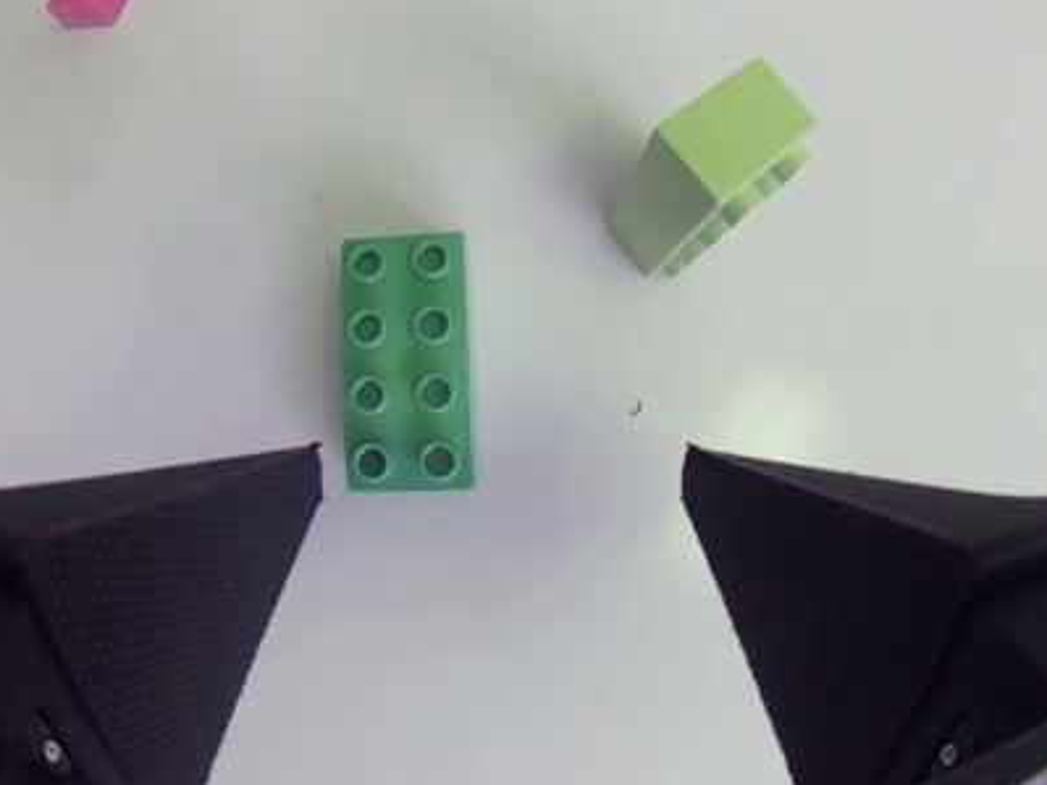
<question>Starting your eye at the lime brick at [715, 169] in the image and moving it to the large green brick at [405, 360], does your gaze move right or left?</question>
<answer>left</answer>
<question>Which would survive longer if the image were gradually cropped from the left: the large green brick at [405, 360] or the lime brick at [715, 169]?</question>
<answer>the lime brick</answer>
